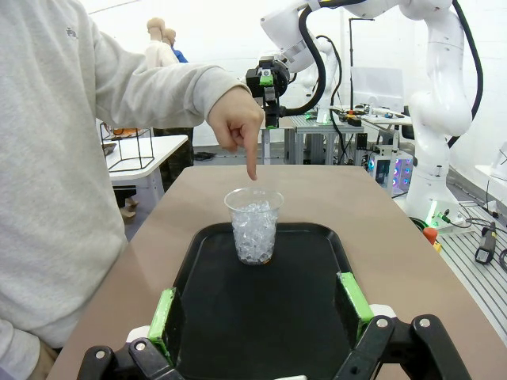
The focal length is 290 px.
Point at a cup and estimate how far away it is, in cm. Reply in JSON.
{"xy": [257, 223], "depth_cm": 41.7}
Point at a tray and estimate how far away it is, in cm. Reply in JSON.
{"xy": [263, 322], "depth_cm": 34.9}
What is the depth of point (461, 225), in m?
0.718
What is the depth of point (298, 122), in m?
2.396
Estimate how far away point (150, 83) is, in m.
0.469
